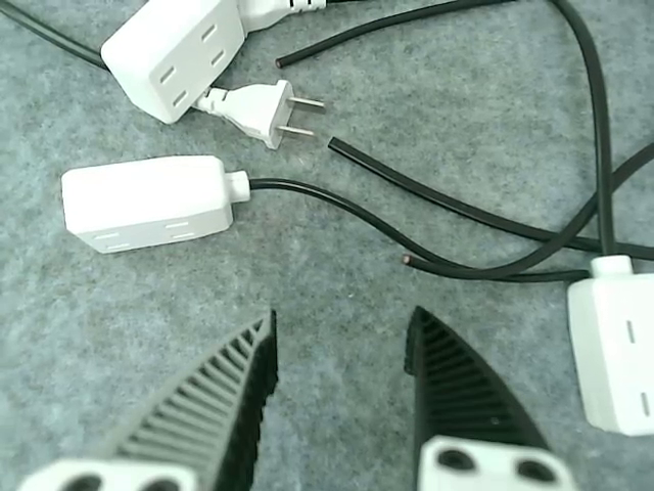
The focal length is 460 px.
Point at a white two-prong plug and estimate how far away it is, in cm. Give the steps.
Pixel: (260, 107)
Opposite edges: (246, 133), (272, 85)
Size in the image = √((272 - 246)² + (133 - 85)²) = 55 px
Physical size ≈ 2.0 cm
Distance = focal length × physical size / size in the image = 460 × 2.0 / 55 = 16.7 cm
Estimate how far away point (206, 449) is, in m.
0.078
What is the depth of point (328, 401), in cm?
15.8
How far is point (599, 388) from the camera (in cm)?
15.0
